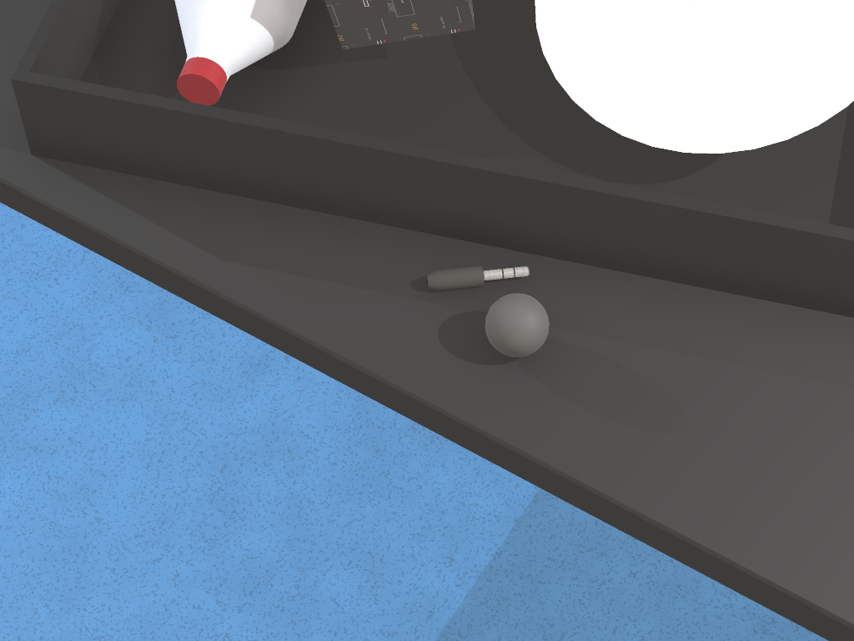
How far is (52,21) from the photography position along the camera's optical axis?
123.2 centimetres

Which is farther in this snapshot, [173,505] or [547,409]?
[173,505]

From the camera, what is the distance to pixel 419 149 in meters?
1.164

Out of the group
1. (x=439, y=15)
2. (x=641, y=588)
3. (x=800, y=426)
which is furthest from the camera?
(x=641, y=588)

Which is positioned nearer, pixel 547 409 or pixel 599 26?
pixel 547 409

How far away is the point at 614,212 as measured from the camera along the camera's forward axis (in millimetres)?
1155

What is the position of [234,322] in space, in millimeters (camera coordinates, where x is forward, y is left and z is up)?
(1208, 125, -1)

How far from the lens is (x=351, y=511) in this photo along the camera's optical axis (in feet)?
6.021

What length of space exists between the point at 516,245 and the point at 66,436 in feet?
2.693

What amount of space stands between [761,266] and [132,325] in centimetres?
96.3

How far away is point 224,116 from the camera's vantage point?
1.182m

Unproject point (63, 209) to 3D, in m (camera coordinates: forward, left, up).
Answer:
(1.235, 0.242, 0.074)

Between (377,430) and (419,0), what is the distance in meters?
0.754

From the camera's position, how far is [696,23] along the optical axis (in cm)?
123.6

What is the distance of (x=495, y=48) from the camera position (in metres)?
1.314

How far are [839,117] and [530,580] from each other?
26.45 inches

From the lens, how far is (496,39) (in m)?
1.320
